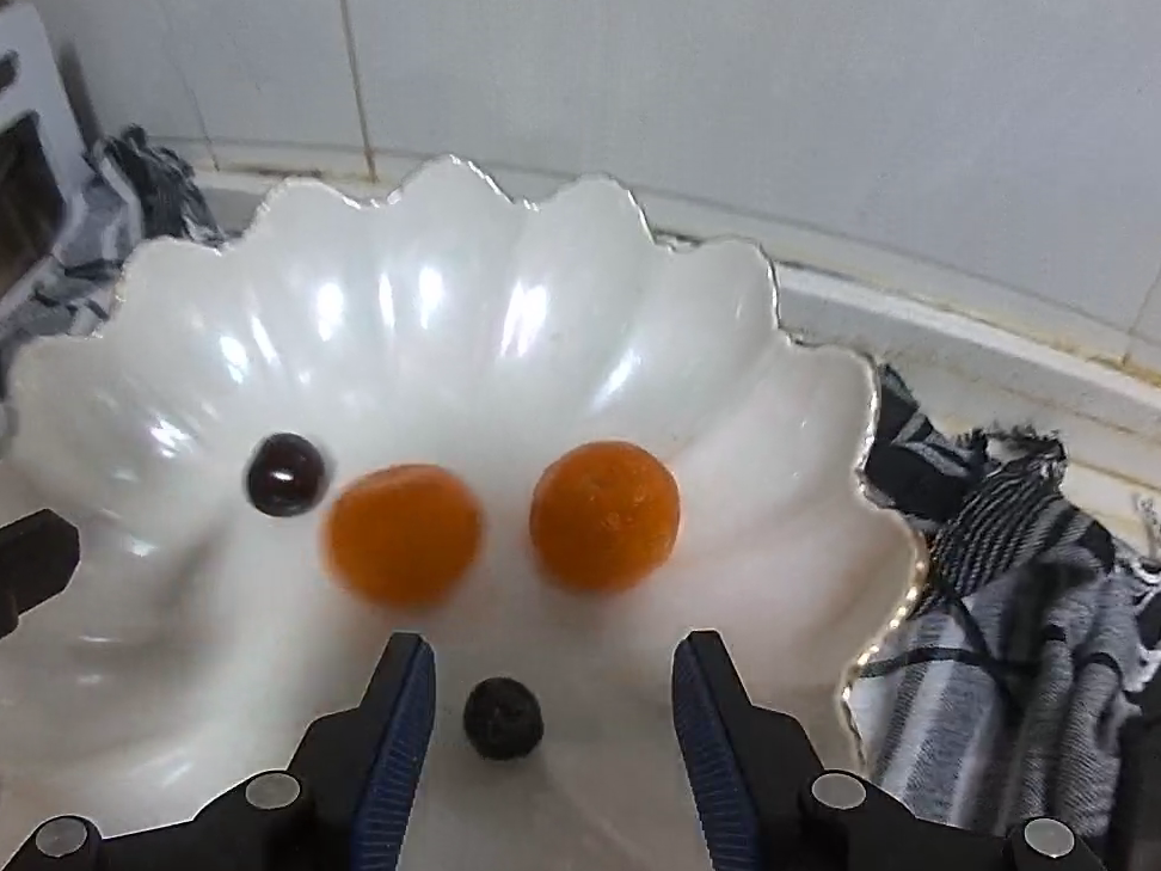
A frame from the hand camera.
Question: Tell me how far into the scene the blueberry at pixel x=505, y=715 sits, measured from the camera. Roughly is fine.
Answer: around 7in

